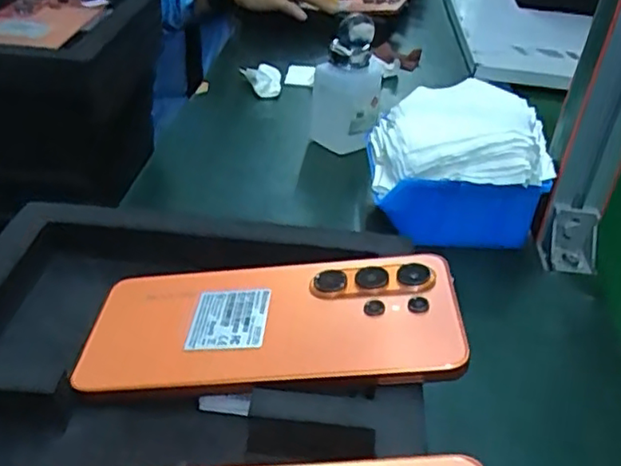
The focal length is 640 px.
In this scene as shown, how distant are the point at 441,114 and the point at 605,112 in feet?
0.386

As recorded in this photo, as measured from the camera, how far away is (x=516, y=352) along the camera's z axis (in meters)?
0.427

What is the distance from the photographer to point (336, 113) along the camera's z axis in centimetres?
62.8

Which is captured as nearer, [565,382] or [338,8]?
[565,382]

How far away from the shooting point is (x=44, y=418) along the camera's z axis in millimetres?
259

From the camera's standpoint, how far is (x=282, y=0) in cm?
96.6

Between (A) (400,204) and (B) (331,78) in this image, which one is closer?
(A) (400,204)

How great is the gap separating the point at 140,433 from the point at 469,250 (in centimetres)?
32.5

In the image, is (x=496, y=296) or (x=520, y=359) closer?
(x=520, y=359)

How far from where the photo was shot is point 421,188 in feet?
1.565

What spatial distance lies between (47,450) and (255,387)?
8.8 cm

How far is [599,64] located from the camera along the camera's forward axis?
435mm

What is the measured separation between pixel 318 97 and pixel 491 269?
256 mm

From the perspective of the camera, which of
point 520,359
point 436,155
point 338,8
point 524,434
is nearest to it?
point 524,434

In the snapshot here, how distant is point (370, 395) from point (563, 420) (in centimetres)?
17.5

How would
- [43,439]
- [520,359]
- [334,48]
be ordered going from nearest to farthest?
[43,439]
[520,359]
[334,48]

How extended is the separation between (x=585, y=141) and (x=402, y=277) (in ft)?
0.758

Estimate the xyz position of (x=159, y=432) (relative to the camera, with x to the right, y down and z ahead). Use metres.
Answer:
(-0.064, 0.084, 0.270)

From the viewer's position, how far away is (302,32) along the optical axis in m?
0.987

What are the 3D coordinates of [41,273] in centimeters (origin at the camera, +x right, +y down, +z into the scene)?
(-14.7, 2.2, 34.8)

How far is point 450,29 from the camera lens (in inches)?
39.74

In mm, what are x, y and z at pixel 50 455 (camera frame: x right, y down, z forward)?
(-106, 90, 258)

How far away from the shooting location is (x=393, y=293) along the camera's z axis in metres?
0.294
